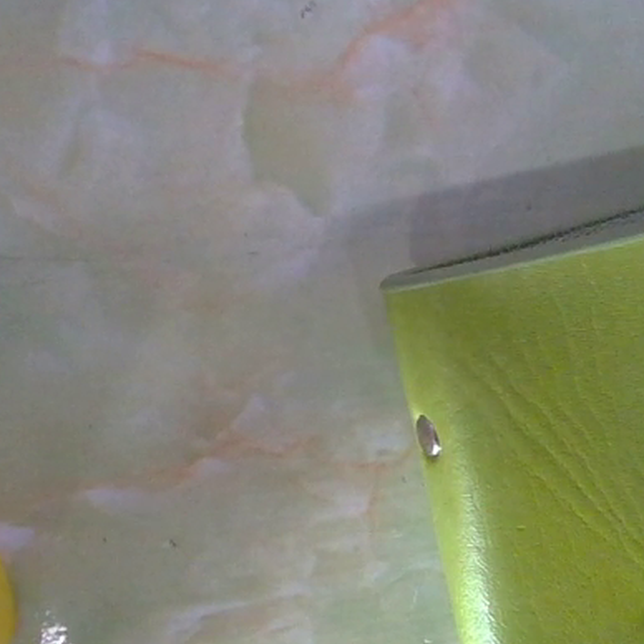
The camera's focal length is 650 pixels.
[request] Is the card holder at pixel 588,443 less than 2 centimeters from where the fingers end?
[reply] nope
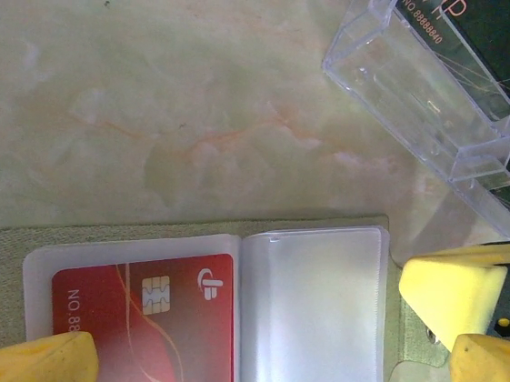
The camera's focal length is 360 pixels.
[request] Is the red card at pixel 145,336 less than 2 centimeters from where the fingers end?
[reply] nope
